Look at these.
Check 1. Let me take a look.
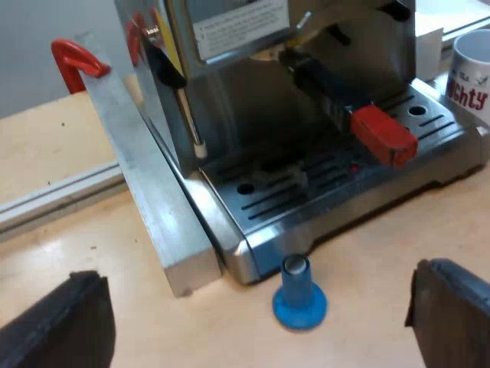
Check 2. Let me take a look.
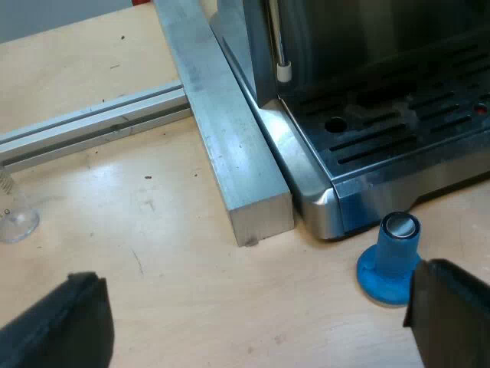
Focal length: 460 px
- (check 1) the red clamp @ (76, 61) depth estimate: 70.9 cm
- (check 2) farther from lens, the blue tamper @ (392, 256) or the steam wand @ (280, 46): the steam wand
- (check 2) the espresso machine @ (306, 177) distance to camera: 36.0 cm
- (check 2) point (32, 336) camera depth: 8.5 cm
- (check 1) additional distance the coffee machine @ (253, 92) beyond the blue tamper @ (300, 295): 8.9 cm
